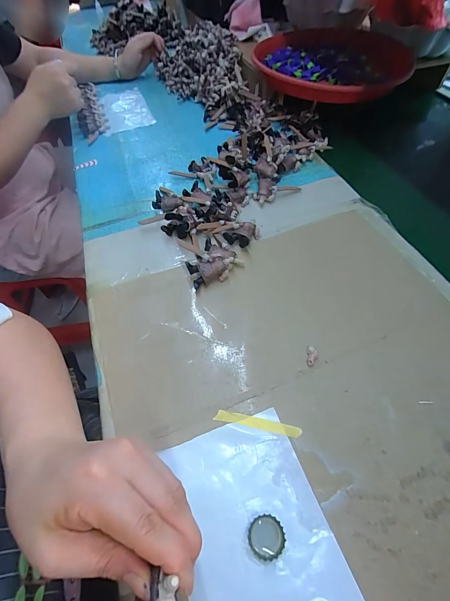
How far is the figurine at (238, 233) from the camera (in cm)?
42.1
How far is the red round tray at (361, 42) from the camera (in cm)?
55.1
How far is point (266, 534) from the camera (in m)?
0.228
